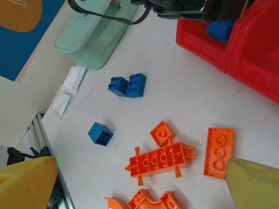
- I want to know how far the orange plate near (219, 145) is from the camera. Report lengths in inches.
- 8.9 in
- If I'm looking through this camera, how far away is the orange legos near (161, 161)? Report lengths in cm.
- 25.1 cm
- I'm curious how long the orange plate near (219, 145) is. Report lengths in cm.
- 6.4 cm
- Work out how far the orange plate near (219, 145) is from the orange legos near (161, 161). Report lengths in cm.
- 8.2 cm
